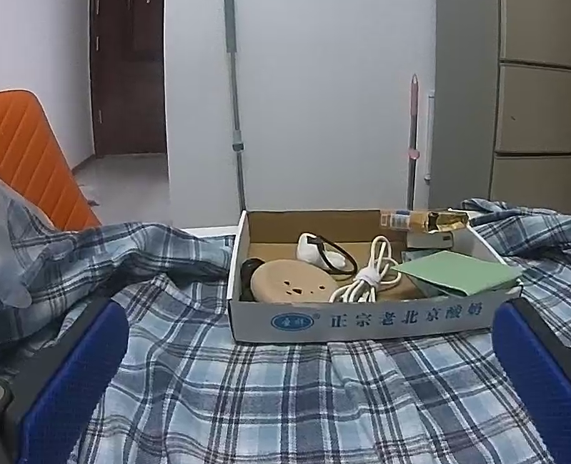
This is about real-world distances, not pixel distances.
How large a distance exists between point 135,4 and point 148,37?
34.7 cm

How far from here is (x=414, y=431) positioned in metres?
0.240

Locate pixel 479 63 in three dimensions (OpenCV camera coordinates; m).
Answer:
(0.552, -0.466, 1.093)

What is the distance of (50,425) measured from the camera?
0.231 feet

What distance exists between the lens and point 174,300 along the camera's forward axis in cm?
38.0

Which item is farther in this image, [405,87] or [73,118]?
[73,118]

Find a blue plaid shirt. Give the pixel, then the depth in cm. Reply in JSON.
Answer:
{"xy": [283, 435], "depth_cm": 25.0}

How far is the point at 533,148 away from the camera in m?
1.059

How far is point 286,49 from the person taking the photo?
137.9cm

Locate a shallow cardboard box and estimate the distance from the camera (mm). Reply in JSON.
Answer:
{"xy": [369, 321], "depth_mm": 329}

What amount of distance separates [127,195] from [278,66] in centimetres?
201.0

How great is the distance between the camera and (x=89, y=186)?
321.2cm

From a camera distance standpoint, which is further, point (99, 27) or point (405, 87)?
point (99, 27)

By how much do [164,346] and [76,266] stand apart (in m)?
0.099

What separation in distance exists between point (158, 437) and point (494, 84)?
1.141 metres

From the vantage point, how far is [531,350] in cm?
8.6

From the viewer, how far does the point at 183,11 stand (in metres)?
1.300

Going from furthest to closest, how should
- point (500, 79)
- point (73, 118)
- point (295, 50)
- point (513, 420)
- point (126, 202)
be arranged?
point (73, 118), point (126, 202), point (295, 50), point (500, 79), point (513, 420)

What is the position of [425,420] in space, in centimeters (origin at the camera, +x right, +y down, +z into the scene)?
(8.6, 12.3, 25.3)
